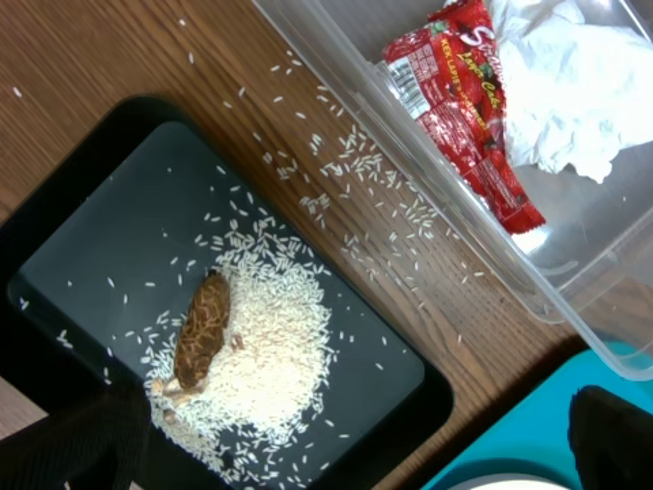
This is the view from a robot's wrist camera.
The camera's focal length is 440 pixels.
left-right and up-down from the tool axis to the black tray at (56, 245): Left 7.8 inches; down 2.0 inches
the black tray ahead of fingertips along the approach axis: 7.2 inches
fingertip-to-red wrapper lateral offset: Right 1.8 inches
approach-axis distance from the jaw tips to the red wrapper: 7.7 inches
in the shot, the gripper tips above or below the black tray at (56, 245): Below
